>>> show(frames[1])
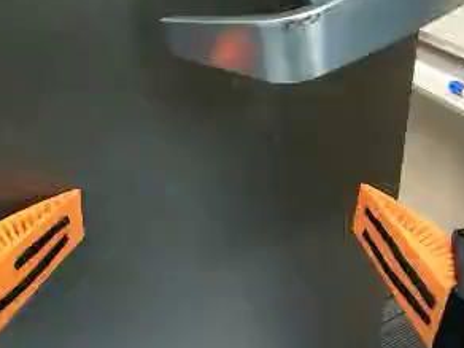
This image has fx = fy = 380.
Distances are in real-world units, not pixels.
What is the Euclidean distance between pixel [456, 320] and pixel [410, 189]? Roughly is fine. About 40 inches
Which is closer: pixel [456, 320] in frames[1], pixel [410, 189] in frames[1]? Pixel [456, 320] in frames[1]
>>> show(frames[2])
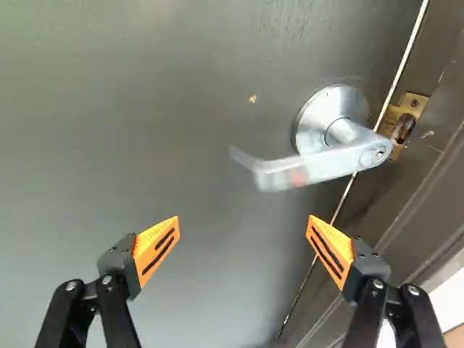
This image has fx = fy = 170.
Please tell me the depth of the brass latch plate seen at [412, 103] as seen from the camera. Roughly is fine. About 6 inches
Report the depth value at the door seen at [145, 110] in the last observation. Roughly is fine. About 5 inches
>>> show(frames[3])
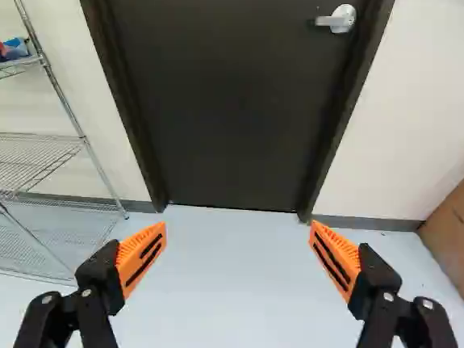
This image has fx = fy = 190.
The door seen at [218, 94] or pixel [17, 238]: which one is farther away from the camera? Pixel [17, 238]
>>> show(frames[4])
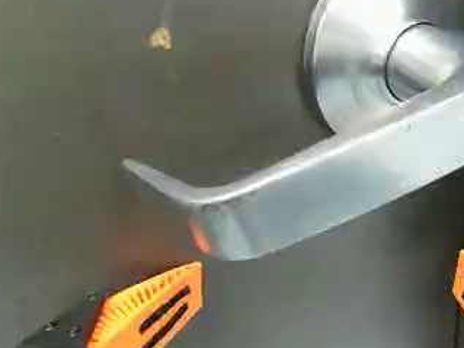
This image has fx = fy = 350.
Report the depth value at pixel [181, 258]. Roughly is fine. About 7 inches
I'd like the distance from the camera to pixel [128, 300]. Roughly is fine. About 6 inches
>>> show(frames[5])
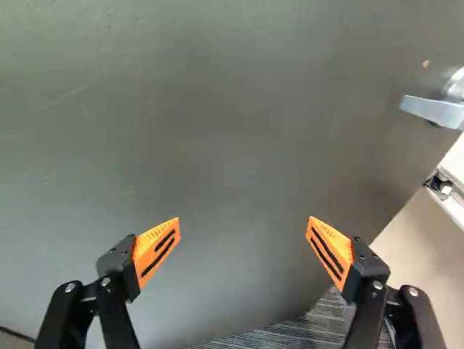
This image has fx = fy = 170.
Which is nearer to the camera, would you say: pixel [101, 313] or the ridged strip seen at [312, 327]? Pixel [101, 313]
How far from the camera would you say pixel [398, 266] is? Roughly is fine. About 33 inches
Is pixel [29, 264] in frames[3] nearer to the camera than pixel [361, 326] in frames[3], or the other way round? Pixel [361, 326] in frames[3]
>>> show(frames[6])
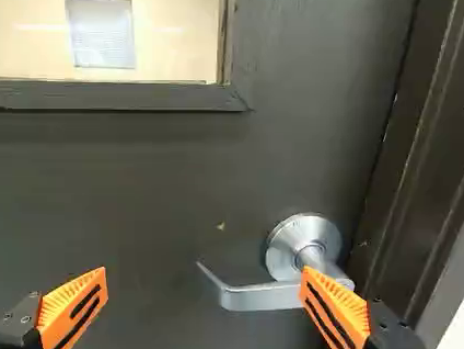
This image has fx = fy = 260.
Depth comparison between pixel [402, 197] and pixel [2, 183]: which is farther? Pixel [402, 197]
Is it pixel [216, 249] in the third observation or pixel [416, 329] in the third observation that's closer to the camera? Pixel [416, 329] in the third observation
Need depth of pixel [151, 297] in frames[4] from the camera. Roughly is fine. About 6 inches
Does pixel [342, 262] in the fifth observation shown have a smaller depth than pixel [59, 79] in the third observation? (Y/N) Y
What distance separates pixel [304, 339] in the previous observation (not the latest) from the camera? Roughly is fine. About 30 inches
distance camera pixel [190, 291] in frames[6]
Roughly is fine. About 11 inches
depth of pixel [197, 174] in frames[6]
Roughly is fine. About 10 inches
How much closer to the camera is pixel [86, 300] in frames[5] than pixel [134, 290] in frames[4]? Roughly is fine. 2 inches
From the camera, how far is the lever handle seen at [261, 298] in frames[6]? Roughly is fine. About 9 inches
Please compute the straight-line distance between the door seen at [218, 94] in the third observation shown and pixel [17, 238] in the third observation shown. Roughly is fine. About 54 inches
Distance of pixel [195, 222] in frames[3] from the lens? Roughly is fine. About 45 inches
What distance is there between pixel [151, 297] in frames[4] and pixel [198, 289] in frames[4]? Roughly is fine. About 1 inch
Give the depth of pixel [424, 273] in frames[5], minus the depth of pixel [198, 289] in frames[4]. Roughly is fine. 21 inches
